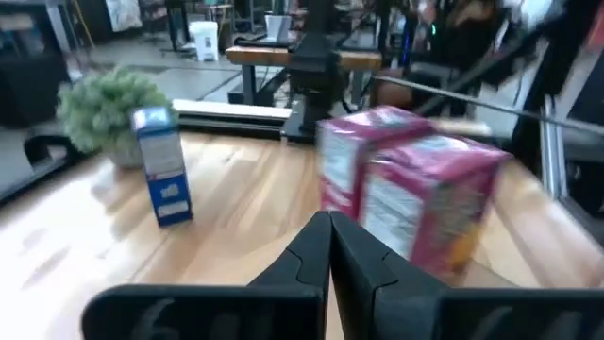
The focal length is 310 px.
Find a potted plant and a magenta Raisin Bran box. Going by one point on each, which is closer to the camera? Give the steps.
Potted plant: at (99, 100), depth ≈ 41.7 cm
Magenta Raisin Bran box: at (355, 133), depth ≈ 20.1 cm
Compare the depths: 20.1 < 41.7
Closer to the camera: magenta Raisin Bran box
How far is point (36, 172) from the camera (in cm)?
44.3
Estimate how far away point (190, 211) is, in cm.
37.4
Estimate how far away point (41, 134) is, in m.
0.483
